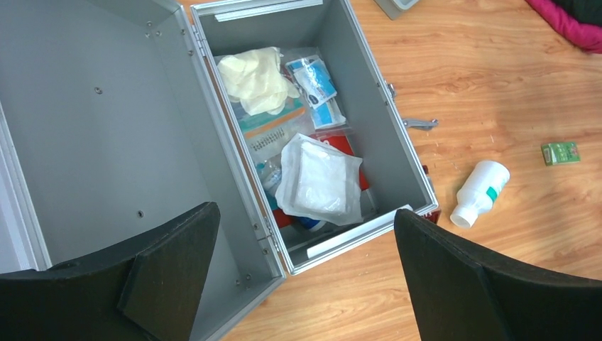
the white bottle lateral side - right
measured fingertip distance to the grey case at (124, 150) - 13.3 centimetres
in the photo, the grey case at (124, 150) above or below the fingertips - above
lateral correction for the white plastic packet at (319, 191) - right
